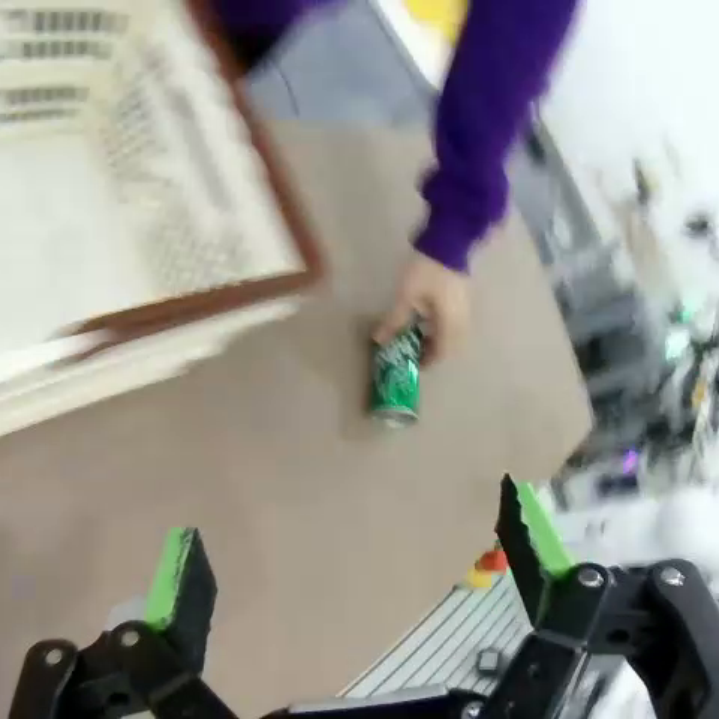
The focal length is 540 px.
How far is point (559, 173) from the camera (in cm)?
374.3
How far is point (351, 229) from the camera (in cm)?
64.5
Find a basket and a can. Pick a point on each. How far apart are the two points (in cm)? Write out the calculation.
Basket: pixel (71, 196), depth ≈ 41.8 cm
Can: pixel (397, 376), depth ≈ 54.5 cm
Offset across the image ≈ 33.1 cm
Depth offset = 54.5 - 41.8 = 12.7 cm
Distance = √(offset across the image² + depth offset²) = √(33.1² + 12.7²) = 35.5 cm
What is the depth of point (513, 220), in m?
0.964
